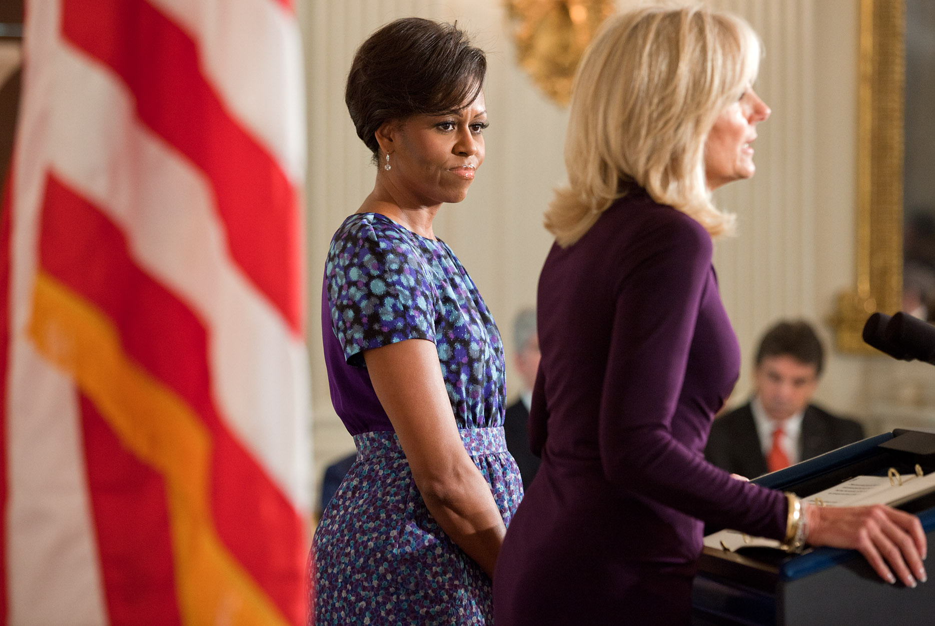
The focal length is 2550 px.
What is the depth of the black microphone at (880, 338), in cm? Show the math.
Opposite edges: (874, 313), (902, 358)
Real size parallel to the image plane ≈ 6.3 cm
Size in the image = √((902 - 874)² + (358 - 313)²) = 53 px
Depth = focal length × real size / size in the image = 2550 × 6.3 / 53 = 303.1 cm
